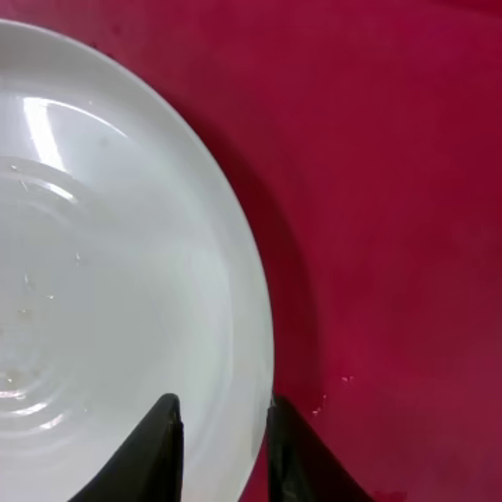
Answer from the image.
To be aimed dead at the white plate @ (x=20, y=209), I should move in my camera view up.
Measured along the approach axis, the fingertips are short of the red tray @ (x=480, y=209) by 5 cm.
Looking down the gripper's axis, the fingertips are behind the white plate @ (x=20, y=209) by 6 cm.
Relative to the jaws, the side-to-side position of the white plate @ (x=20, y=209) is 7 cm to the left.
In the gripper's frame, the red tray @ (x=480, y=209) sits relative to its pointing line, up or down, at 3 cm up.
